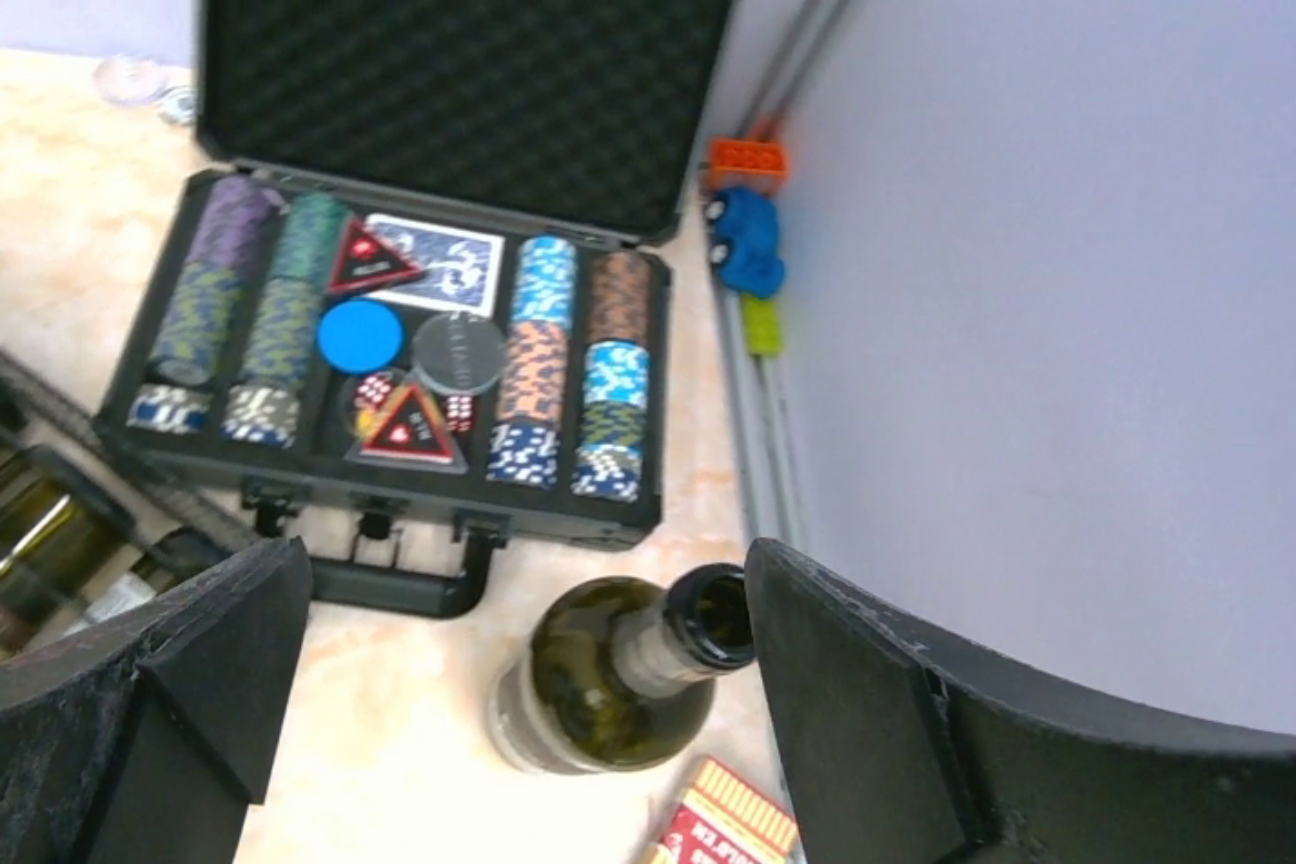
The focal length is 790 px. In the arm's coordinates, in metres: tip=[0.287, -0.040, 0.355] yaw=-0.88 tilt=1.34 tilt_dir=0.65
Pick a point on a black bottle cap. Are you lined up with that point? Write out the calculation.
Black bottle cap: at (703, 599)
Going straight down, the gripper lands at: (432, 739)
Error right in the picture ≈ 0.057 m
Error up in the picture ≈ 0.008 m
Picture right, in the arm's axes = (cos(yaw), sin(yaw)) = (cos(-0.88), sin(-0.88)) = (0.637, -0.771)
Picture up, in the arm's axes = (-sin(yaw), cos(yaw)) = (0.771, 0.637)
Move = error right × picture right + error up × picture up = 0.057 × (0.637, -0.771) + 0.008 × (0.771, 0.637) = (0.042, -0.039) m
Goal = tip + move = (0.287, -0.040) + (0.042, -0.039) = (0.329, -0.079) m
Distance to move = √(0.042² + (-0.039)²) = 0.057 m
Lined up (within 0.02 m)? 0.057 ≥ 0.02, so no
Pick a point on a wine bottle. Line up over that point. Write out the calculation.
Wine bottle: at (601, 694)
Going straight down, the gripper lands at: (432, 739)
Error right in the picture ≈ 0.048 m
Error up in the picture ≈ -0.005 m, after correcting for the viewing angle (in raw pixels, the point is above the landing spot)
Picture right, in the arm's axes = (cos(yaw), sin(yaw)) = (cos(-0.88), sin(-0.88)) = (0.637, -0.771)
Picture up, in the arm's axes = (-sin(yaw), cos(yaw)) = (0.771, 0.637)
Move = error right × picture right + error up × picture up = 0.048 × (0.637, -0.771) + (-0.005) × (0.771, 0.637) = (0.027, -0.040) m
Goal = tip + move = (0.287, -0.040) + (0.027, -0.040) = (0.314, -0.080) m
Distance to move = √(0.027² + (-0.040)²) = 0.048 m
Lined up before the move (within 0.02 m)? 0.048 ≥ 0.02, so no
